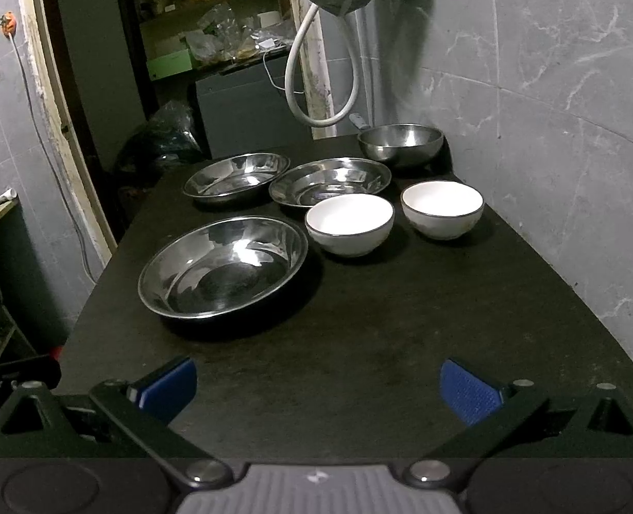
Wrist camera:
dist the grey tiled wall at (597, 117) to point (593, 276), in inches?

~5.1 inches

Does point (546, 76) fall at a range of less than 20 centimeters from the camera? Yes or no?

No

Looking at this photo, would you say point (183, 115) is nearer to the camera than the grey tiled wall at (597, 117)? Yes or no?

No

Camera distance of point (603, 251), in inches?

~9.4 inches

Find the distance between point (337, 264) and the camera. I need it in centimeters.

~36.8 centimeters

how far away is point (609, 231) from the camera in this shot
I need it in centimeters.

~22.8 centimeters

